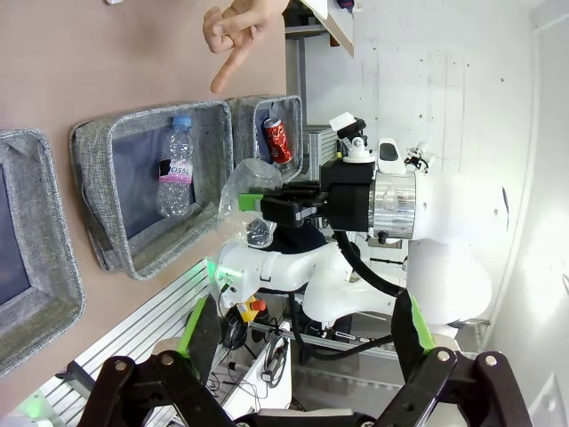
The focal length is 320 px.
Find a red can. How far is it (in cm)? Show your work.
Location: (273, 126)
Edges: (271, 118), (284, 163)
Span in the image = sqrt((284 - 271)^2 + (163 - 118)^2) = 47 px
Physical span: about 13.3 cm
Depth = focal length * physical span / span in the image = 320 * 13.3 / 47 = 90.6 cm
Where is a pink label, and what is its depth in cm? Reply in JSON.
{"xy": [180, 171], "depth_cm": 50.3}
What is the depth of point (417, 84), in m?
3.02
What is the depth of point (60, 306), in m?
0.32
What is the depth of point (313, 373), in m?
3.04
